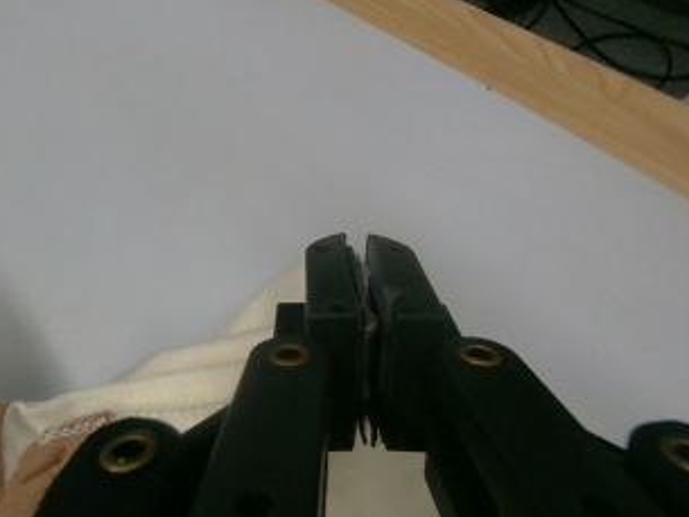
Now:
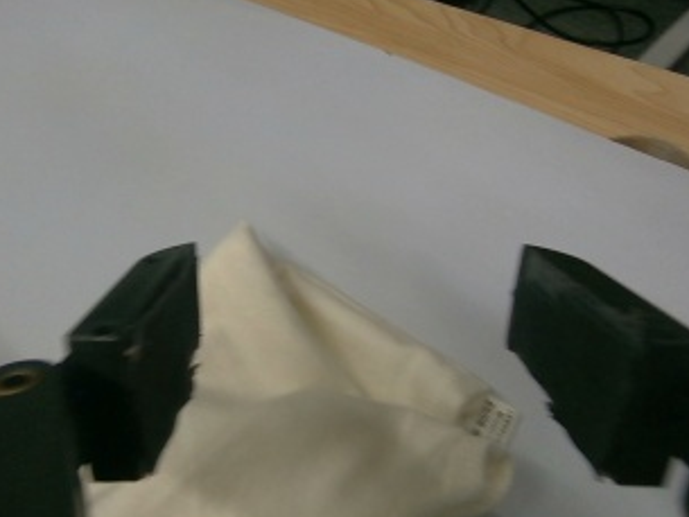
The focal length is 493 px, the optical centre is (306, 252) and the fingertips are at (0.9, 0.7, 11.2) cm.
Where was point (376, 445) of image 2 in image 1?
out of view
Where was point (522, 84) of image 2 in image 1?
[623, 140]
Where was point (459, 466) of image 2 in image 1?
out of view
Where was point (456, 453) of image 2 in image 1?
out of view
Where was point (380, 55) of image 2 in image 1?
[480, 89]
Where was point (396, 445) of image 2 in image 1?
out of view
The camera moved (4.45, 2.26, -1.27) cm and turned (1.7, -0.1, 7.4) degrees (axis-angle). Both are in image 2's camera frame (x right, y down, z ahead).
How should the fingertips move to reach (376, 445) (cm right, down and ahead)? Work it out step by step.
Same point in image 1: out of view, so can't triangulate
Estimated depth ≈ 15.5 cm
Right of the camera = (x − centre x) × depth ÷ focal length = (376 − 306) × 15.5 ÷ 493 = 2.2 cm
Down from the camera = (y − centre y) × depth ÷ focal length = (445 − 252) × 15.5 ÷ 493 = 6.1 cm
Offset = (right, down, depth) − fingertips = (2.2, 6.1, 15.5) − (0.9, 0.7, 11.2) = (1.3, 5.4, 4.3) cm
Is that point where the fingertips would close? no
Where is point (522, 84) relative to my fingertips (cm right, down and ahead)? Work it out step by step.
Same point in image 1: (623, 140)
Lens distortion: small
With the camera's turn undone = (623, 140) rotated by (-1.7, 0.1, -7.4) degrees = (606, 116)
Disparity in x = 606 − 522 = 84 px
Pixels from centre = 606 − 306 = 300 px
Depth = (focal length × move right − pixels from centre × move ahead) ÷ disparity = (493 × 4.45 − 300 × (-1.27)) ÷ 84 = (2193.85 − (-381)) ÷ 84 = 2574.85 ÷ 84 = 30.7 cm
Right of the camera ≈ 13.6 cm
Down from the camera ≈ -10.5 cm
Offset = (right, down, depth) − fingertips = (13.6, -10.5, 30.7) − (0.9, 0.7, 11.2) = (12.7, -11.2, 19.5) cm
Is that point where the fingertips would close? no
